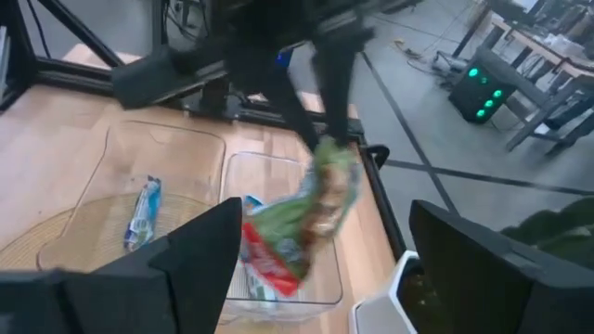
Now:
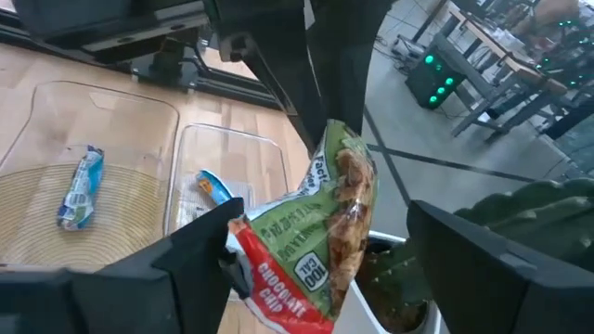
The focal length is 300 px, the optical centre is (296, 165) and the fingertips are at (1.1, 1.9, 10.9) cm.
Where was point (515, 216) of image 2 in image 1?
[565, 233]
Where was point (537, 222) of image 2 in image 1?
[590, 239]
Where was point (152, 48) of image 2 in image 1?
[198, 90]
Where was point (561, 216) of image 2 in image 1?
out of view
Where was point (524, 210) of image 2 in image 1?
[576, 226]
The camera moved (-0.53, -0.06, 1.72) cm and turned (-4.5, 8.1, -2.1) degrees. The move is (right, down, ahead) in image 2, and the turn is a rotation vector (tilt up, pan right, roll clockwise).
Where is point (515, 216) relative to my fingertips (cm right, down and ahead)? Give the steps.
Match in image 1: (565, 233)
Lens distortion: small
Without the rotation = (565, 233) rotated by (4.5, -8.1, 2.1) degrees = (492, 211)
Parallax in x = 492 − 515 = -23 px
Pixels from centre = 492 − 296 = 196 px
Depth = (focal length × move right − pixels from centre × move ahead) ÷ parallax = (300 × (-0.53) − 196 × 1.72) ÷ (-23) = (-159 − 337.12) ÷ (-23) = -496.12 ÷ (-23) = 21.6 cm
Right of the camera ≈ 16.0 cm
Down from the camera ≈ 3.7 cm
Offset = (right, down, depth) − fingertips = (16.0, 3.7, 21.6) − (1.1, 1.9, 10.9) = (14.9, 1.8, 10.7) cm
Would closing now pinch that exact spot? no
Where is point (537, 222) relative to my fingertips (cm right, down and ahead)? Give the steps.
Match in image 1: (590, 239)
Lens distortion: small
Without the rotation = (590, 239) rotated by (4.5, -8.1, 2.1) degrees = (511, 216)
Parallax in x = 511 − 537 = -26 px
Pixels from centre = 511 − 296 = 215 px
Depth = (focal length × move right − pixels from centre × move ahead) ÷ parallax = (300 × (-0.53) − 215 × 1.72) ÷ (-26) = (-159 − 369.8) ÷ (-26) = -528.8 ÷ (-26) = 20.3 cm
Right of the camera ≈ 16.6 cm
Down from the camera ≈ 3.9 cm
Offset = (right, down, depth) − fingertips = (16.6, 3.9, 20.3) − (1.1, 1.9, 10.9) = (15.5, 2.0, 9.4) cm
Would closing now pinch that exact spot? no
